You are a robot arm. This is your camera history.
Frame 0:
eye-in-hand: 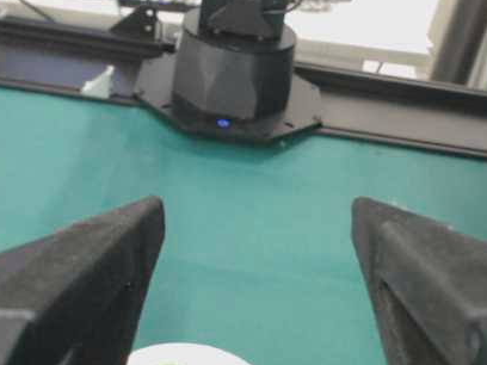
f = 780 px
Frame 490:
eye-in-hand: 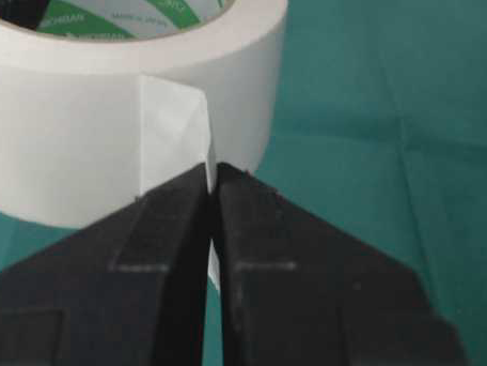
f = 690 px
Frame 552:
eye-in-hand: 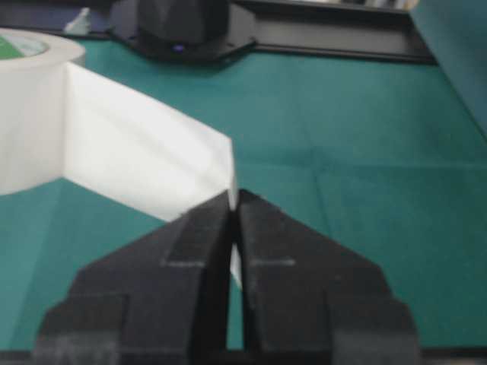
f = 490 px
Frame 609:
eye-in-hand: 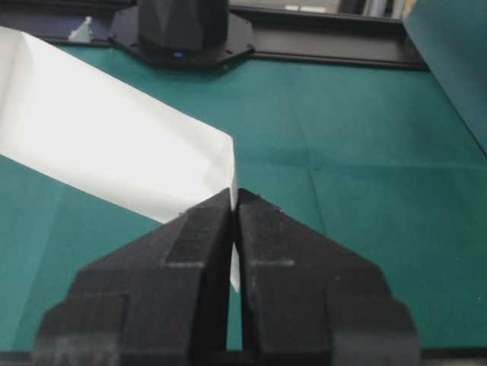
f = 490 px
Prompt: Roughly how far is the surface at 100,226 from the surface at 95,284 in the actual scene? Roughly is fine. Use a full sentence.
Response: The surface at 95,284 lies at a distance from the surface at 100,226 of about 290 millimetres.

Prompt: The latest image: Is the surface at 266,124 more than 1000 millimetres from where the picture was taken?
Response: No.

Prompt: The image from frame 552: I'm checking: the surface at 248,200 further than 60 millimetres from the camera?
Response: Yes.

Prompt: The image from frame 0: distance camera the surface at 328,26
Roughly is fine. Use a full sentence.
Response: The surface at 328,26 sits 1284 millimetres from the camera.

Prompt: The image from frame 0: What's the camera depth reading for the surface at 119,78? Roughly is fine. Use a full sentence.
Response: Along the camera's viewing axis, the surface at 119,78 is 852 millimetres out.

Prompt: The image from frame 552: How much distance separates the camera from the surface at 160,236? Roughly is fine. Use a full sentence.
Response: Relative to the camera, the surface at 160,236 sits at a depth of 106 millimetres.

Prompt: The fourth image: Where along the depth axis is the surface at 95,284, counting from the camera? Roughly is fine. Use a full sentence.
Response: Looking through the camera, the surface at 95,284 is about 81 millimetres away.

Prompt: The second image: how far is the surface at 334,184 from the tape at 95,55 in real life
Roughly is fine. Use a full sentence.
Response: The direct distance between the tape at 95,55 and the surface at 334,184 works out to 301 millimetres.

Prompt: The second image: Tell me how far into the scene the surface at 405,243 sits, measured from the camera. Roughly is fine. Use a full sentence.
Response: As far as I can tell, the surface at 405,243 is 412 millimetres from the camera.

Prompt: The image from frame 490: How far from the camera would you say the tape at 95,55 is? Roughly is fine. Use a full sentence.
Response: The estimated depth of the tape at 95,55 from the camera is 154 millimetres.

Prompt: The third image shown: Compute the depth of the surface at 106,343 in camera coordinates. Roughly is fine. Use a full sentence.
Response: As far as I can tell, the surface at 106,343 is 67 millimetres from the camera.

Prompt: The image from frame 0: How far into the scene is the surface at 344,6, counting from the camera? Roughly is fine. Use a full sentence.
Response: The surface at 344,6 sits 1388 millimetres from the camera.

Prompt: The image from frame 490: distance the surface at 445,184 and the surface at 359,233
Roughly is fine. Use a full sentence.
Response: The distance from the surface at 445,184 to the surface at 359,233 is 80 millimetres.

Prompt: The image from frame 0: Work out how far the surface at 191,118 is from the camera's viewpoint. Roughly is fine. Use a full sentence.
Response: The surface at 191,118 sits 765 millimetres from the camera.

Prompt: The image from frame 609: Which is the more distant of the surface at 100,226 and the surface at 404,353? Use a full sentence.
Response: Of the surface at 100,226 and the surface at 404,353, the more distant from the viewpoint is the surface at 100,226.

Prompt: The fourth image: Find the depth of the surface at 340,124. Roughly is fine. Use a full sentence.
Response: The surface at 340,124 is at a depth of 515 millimetres.

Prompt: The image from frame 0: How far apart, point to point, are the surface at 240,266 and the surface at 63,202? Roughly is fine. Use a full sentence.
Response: The Euclidean distance from the surface at 240,266 to the surface at 63,202 measures 156 millimetres.

